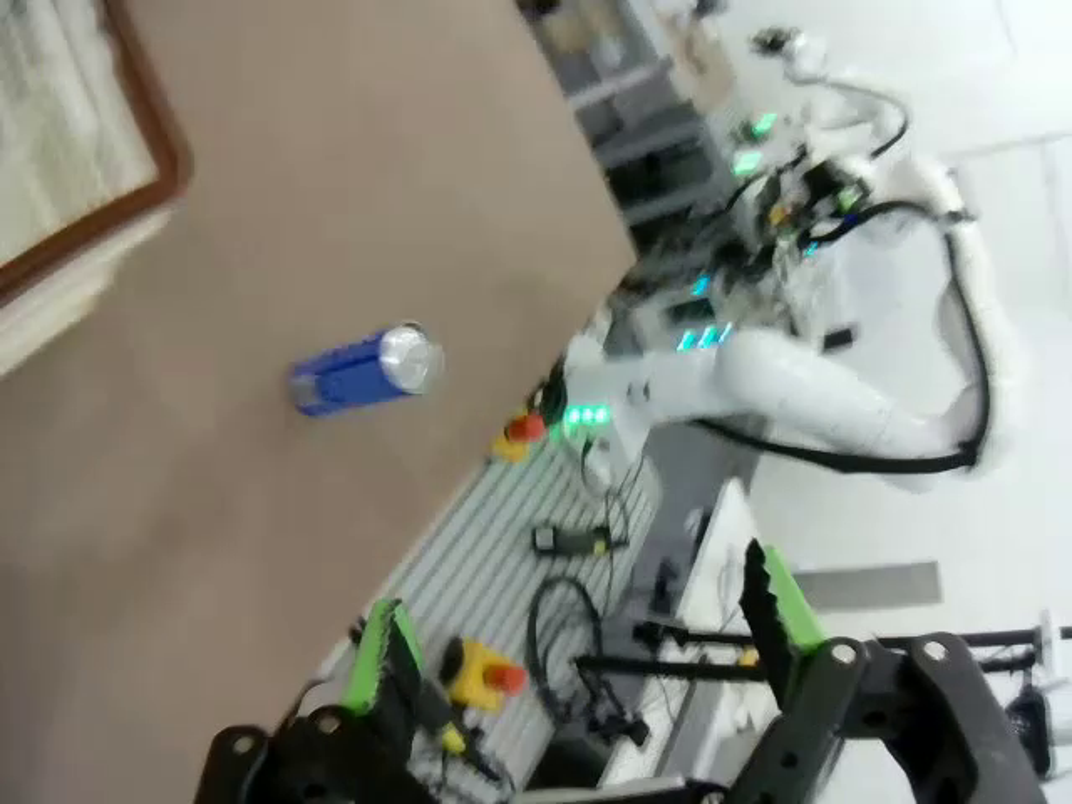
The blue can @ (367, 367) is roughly 4.6 centimeters across.
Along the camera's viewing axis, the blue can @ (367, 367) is 41.2 centimeters out.
